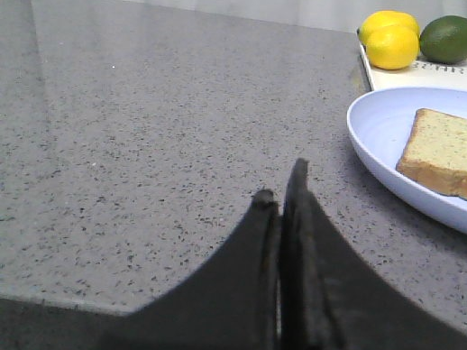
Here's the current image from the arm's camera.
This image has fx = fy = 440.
Is the lemon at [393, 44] narrow enough for the jaws at an opening of 10 centimeters? Return JSON.
=> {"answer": true}
On screen, must the lemon move down or up to reach the bread? Return JSON.
=> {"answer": "down"}
In comparison to the bread, how is the lemon placed relative to the camera: closer or farther? Return JSON.
=> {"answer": "farther"}
the move from the plate at [381, 115] to the bread at [439, 159] in camera left/right, up/down, forward/back? In cm, please. Use signs: + is right and down and forward. Return JSON.
=> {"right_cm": 2.1, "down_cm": 3.1, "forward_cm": -8.6}
